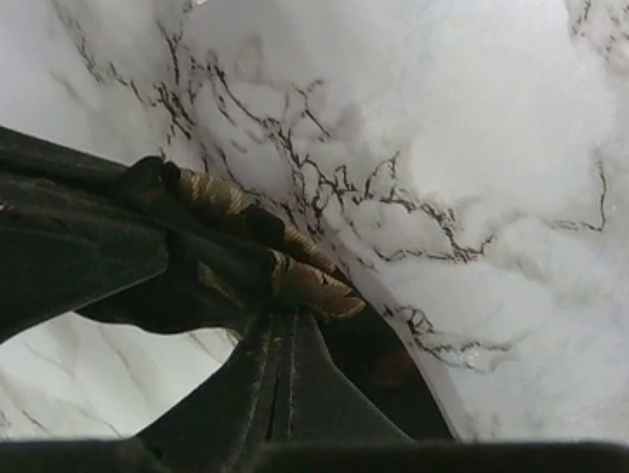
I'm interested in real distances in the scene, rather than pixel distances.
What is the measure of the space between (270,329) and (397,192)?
5.0cm

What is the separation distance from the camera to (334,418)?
0.282ft

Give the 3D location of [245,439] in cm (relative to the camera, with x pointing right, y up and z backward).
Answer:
(-0.8, -2.4, -7.9)

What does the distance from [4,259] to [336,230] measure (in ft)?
0.28

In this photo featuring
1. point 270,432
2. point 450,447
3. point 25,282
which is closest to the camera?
point 450,447

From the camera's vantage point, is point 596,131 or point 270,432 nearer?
point 270,432

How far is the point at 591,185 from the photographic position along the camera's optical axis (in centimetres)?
14.6

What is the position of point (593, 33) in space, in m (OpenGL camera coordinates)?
(0.057, 0.041, -0.138)

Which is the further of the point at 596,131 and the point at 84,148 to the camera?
the point at 84,148

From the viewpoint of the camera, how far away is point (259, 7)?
158 millimetres

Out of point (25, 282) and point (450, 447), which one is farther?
point (25, 282)

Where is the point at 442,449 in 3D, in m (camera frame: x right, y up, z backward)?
(0.006, -0.011, -0.034)

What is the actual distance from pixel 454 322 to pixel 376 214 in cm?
3.2

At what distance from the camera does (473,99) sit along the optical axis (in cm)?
14.8

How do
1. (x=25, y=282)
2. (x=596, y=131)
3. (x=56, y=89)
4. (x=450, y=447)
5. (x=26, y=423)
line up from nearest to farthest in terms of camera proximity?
(x=450, y=447) → (x=25, y=282) → (x=596, y=131) → (x=56, y=89) → (x=26, y=423)

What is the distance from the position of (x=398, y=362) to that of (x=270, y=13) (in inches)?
3.45

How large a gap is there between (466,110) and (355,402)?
0.08m

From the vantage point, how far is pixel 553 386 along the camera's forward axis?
6.32 inches

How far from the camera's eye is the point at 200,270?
5.25 inches

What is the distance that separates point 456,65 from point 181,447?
10.4cm

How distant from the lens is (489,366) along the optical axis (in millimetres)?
164

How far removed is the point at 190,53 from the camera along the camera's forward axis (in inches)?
6.54

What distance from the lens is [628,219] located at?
0.476ft
